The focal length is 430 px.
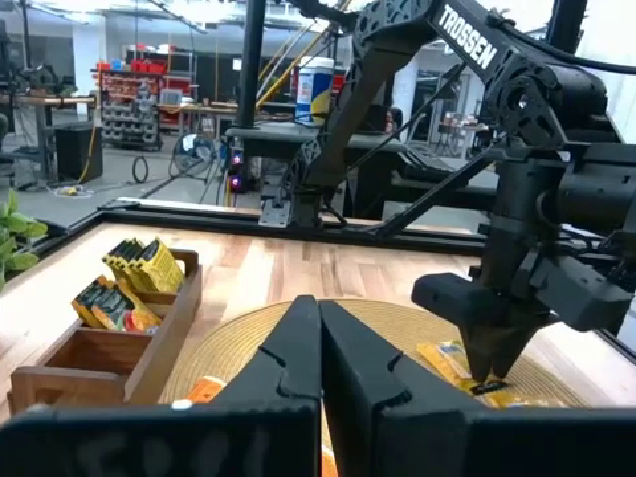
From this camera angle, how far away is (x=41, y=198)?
263.9 centimetres

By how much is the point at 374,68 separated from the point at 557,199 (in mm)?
360

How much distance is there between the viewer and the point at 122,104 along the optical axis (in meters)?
4.265

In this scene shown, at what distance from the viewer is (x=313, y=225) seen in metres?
0.848

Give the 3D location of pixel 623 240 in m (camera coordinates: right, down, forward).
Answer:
(0.197, 0.001, 0.293)

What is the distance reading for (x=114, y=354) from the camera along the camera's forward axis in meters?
0.364

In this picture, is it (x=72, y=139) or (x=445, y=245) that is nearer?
(x=445, y=245)

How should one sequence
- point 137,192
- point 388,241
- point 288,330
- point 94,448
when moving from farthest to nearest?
point 137,192 → point 388,241 → point 288,330 → point 94,448

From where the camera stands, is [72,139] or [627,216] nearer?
[627,216]

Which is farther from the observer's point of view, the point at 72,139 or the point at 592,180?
the point at 72,139

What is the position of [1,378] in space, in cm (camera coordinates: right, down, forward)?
(-29.1, 12.9, 36.8)

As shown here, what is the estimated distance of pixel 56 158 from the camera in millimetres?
3360

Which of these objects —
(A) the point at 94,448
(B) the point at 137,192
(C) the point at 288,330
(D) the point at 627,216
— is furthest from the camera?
(B) the point at 137,192

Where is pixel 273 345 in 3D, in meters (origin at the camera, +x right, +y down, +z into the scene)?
(-0.008, 0.019, 0.077)

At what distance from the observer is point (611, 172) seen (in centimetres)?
30.6

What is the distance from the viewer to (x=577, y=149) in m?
0.321

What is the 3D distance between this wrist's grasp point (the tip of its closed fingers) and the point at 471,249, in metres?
0.789

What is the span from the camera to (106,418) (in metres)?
0.034

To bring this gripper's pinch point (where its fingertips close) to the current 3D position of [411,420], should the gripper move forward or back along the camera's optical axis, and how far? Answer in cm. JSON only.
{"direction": "back", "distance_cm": 5.8}

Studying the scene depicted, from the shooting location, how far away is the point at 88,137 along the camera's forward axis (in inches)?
134.40

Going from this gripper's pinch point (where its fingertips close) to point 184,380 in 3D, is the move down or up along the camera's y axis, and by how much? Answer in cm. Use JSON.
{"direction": "down", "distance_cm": 11.7}

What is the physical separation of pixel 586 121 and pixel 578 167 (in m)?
0.040

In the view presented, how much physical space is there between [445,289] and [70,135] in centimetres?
373.5

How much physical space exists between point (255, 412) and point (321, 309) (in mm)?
62

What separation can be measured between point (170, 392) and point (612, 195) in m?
0.385

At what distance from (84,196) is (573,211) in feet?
9.714

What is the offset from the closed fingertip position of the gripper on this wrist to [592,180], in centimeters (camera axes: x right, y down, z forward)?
(18.9, -6.0, 20.3)
